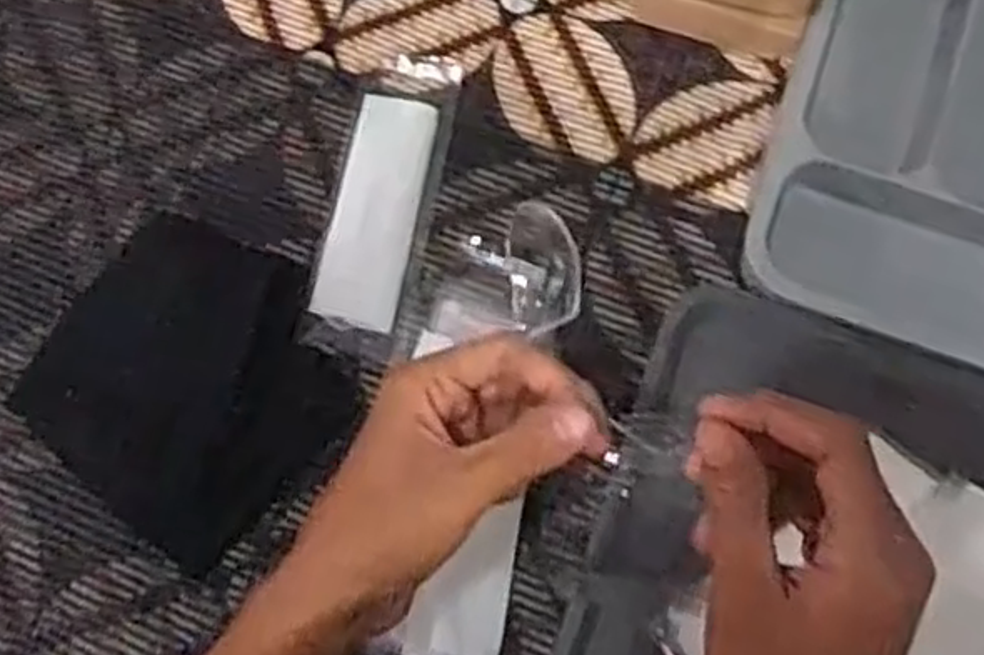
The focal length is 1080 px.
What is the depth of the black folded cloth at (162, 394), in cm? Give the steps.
Opposite edges: (306, 270), (87, 490)
Physical size: about 18.8 cm
Apparent size = sqrt((306 - 87)^2 + (490 - 270)^2) = 310 px
Distance from the camera = focal length * physical size / apparent size = 1080 * 18.8 / 310 = 65.5 cm
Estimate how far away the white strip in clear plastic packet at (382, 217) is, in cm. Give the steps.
Opposite edges: (402, 74), (358, 358)
Physical size: about 18.1 cm
Apparent size = sqrt((402 - 358)^2 + (358 - 74)^2) = 287 px
Distance from the camera = focal length * physical size / apparent size = 1080 * 18.1 / 287 = 68.1 cm
